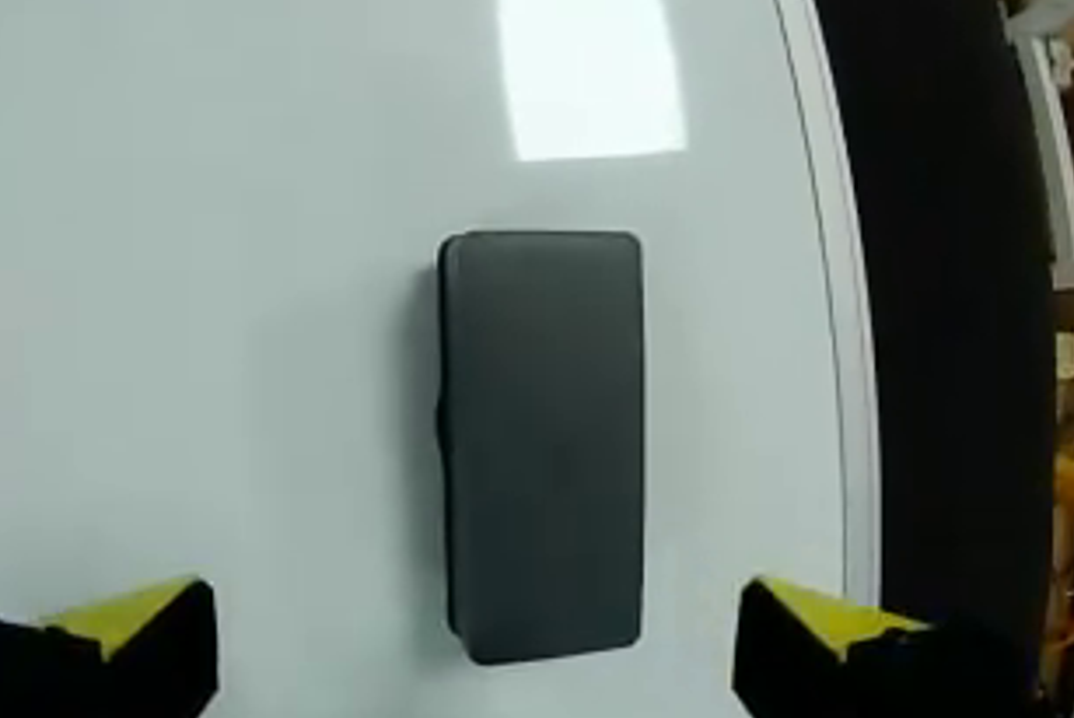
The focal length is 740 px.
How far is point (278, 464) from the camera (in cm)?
20.4
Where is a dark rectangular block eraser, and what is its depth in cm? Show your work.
Location: (537, 306)
Edge pixels: (540, 232), (540, 656)
Apparent size = 656 − 232 = 424 px
Real size ≈ 10.7 cm
Depth = focal length × real size ÷ apparent size = 740 × 10.7 ÷ 424 = 18.7 cm
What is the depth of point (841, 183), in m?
0.230
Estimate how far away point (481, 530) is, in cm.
17.3
